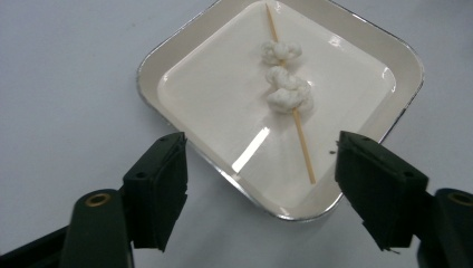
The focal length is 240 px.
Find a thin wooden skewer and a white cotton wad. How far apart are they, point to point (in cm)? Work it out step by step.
Thin wooden skewer: at (296, 115), depth ≈ 16.1 cm
White cotton wad: at (278, 51), depth ≈ 17.3 cm
Offset in the image plane ≈ 4.7 cm
Depth offset = 17.3 − 16.1 = 1.2 cm
Straight-line distance = √(offset in the image plane² + depth offset²) = √(4.7² + 1.2²) = 4.9 cm
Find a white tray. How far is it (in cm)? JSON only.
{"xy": [204, 86], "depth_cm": 17.4}
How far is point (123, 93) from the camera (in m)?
0.17
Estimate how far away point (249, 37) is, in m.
0.19
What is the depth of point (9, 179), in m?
0.15
